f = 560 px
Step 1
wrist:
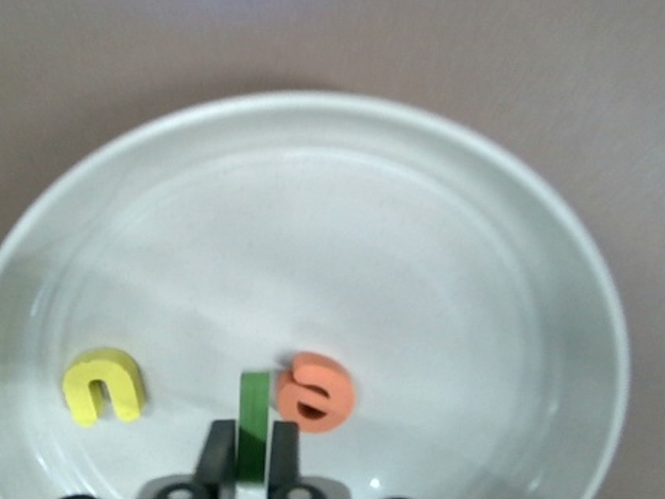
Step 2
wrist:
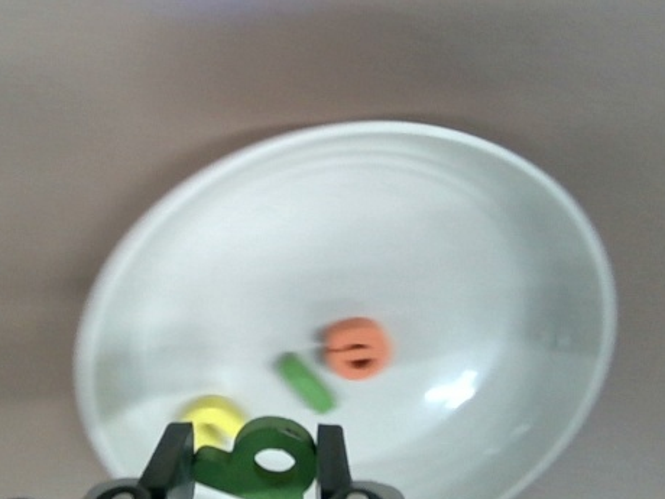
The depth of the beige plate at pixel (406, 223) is 21 centimetres.
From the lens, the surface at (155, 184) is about 19 centimetres away.
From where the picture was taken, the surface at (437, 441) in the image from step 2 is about 26 centimetres away.
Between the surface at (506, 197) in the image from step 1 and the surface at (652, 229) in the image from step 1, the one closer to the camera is the surface at (506, 197) in the image from step 1.
